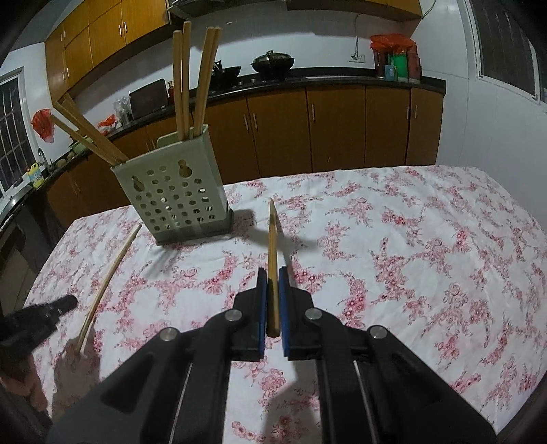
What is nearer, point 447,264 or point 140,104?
point 447,264

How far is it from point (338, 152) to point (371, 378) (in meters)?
1.533

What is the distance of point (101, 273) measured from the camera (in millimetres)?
260

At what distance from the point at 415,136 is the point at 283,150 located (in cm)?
106.9

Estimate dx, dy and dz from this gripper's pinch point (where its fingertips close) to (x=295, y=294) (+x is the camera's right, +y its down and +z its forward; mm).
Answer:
(10, -2, -32)

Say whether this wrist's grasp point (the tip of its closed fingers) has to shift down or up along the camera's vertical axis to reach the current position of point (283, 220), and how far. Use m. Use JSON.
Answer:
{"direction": "up", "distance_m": 0.039}

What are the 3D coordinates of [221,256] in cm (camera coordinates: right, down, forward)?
(-6.5, 4.4, 26.3)

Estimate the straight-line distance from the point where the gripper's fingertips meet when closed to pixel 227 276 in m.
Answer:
0.122

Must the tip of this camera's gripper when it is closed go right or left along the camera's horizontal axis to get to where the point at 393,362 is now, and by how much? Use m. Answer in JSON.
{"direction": "right", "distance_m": 0.041}

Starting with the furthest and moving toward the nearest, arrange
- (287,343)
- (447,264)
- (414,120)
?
(414,120), (447,264), (287,343)

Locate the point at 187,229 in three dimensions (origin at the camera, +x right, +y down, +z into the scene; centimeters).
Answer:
(-12.2, 0.9, 28.6)

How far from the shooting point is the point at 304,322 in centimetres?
7.8

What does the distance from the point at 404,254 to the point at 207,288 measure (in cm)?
23.8

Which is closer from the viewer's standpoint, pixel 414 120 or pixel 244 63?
pixel 414 120

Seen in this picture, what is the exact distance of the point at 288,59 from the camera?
115.3 centimetres

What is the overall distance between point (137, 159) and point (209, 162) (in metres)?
0.090

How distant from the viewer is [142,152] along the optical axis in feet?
4.352

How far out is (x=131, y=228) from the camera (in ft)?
1.138

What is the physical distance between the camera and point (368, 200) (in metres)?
0.311

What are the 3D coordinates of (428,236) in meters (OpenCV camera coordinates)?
(0.214, 0.019, 0.230)

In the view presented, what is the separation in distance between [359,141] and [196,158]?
1432 millimetres

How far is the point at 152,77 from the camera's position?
138.5cm

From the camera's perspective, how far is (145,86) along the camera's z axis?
4.605ft

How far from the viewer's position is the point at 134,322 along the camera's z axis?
0.632 feet

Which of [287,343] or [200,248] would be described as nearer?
[287,343]

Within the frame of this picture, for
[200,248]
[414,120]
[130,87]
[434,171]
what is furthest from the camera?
[130,87]

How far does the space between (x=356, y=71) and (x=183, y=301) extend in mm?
2081
